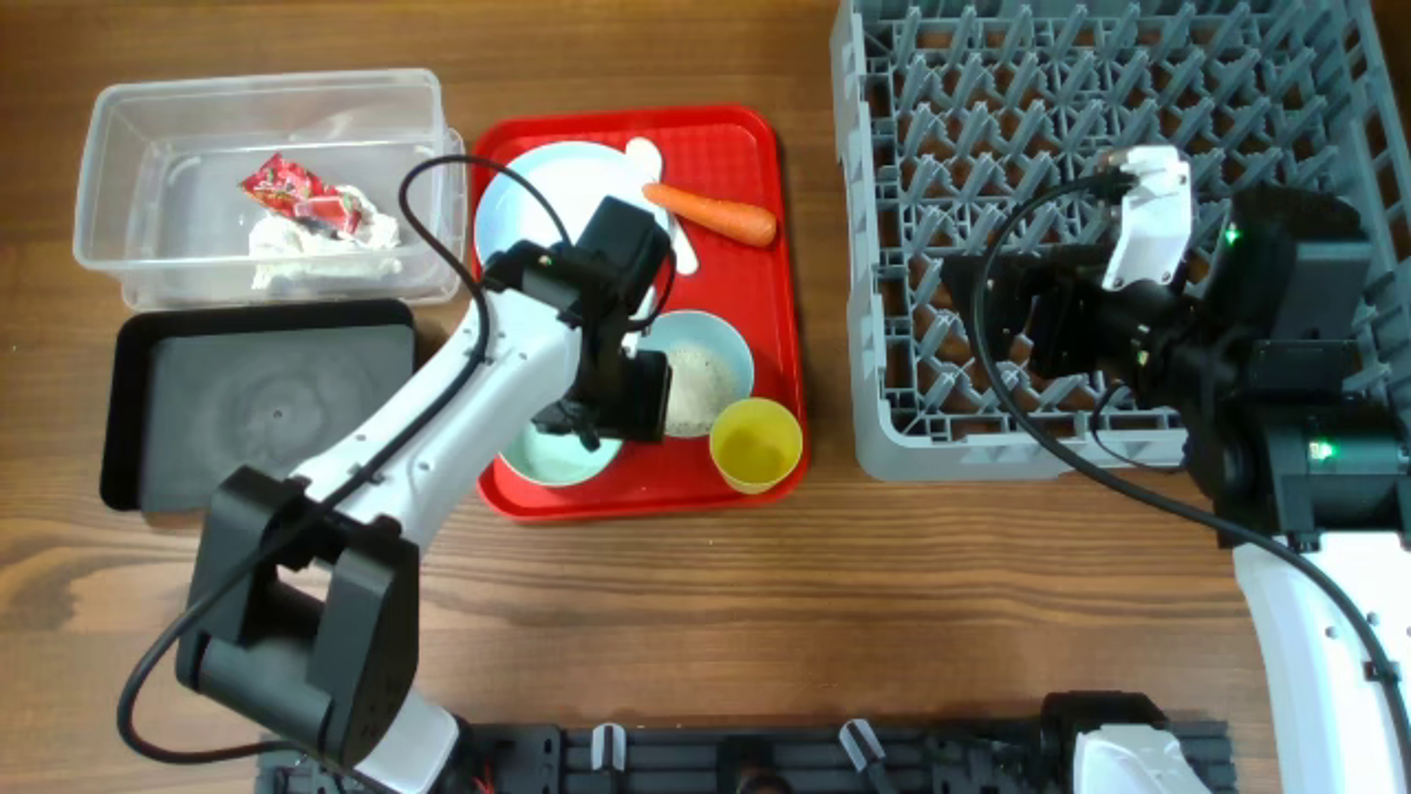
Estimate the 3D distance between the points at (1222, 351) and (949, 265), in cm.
17.3
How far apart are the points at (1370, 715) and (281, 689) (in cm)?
46.2
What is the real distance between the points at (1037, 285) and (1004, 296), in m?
0.021
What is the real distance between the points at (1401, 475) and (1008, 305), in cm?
20.5
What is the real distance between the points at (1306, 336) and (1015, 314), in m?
0.150
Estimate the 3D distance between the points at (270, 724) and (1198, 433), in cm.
45.1
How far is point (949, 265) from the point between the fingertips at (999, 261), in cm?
5.3
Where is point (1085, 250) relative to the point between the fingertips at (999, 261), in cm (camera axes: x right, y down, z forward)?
5.6, -0.7, -0.2
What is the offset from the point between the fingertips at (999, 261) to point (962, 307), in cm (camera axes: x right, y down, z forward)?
-3.6, 3.4, -4.4
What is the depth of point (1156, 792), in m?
0.596
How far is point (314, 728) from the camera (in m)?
0.448
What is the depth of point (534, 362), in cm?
54.2
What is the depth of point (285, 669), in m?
0.451
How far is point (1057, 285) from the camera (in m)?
0.562
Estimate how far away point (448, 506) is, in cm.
50.3
